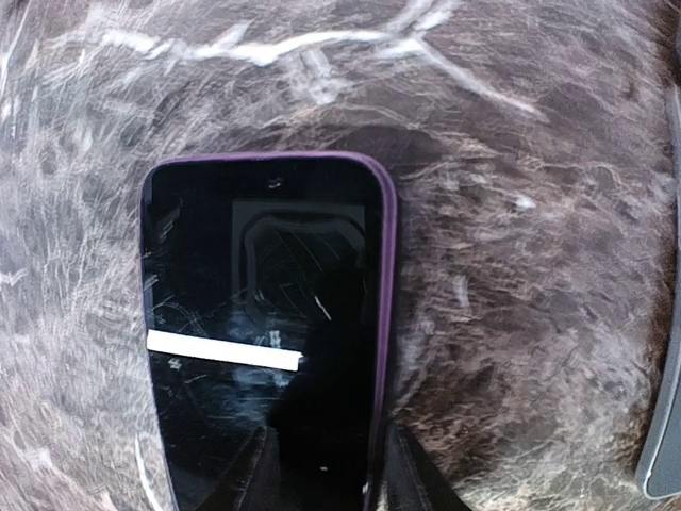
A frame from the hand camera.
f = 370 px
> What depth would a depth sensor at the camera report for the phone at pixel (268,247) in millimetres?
88 mm
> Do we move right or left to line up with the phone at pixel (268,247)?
Left
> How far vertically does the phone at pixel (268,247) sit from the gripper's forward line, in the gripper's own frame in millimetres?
Up: 51 mm
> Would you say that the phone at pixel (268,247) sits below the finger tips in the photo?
No
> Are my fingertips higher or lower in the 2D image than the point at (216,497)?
Higher
